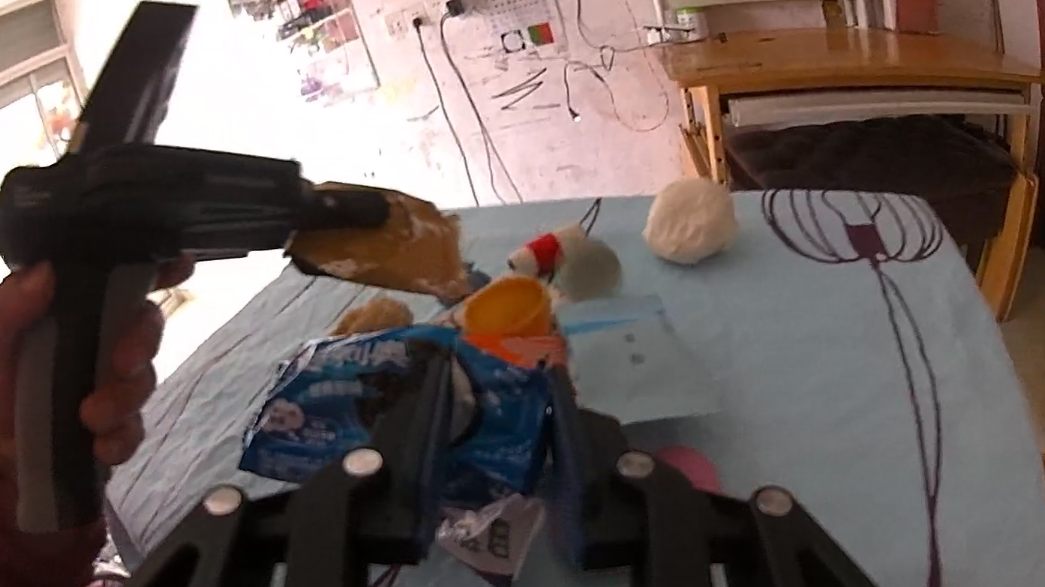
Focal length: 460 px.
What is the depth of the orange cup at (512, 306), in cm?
22.0
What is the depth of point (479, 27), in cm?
141.2
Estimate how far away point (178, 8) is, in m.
0.139
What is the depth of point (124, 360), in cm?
12.5
